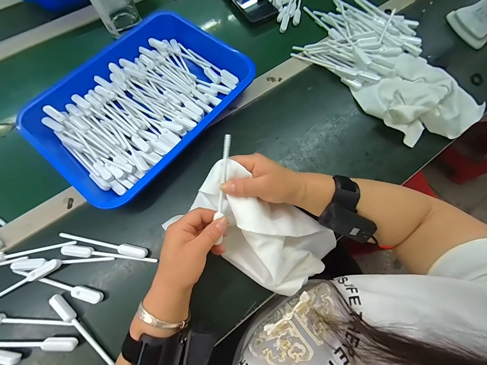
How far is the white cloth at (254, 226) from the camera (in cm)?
28.5
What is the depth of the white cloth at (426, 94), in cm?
39.9
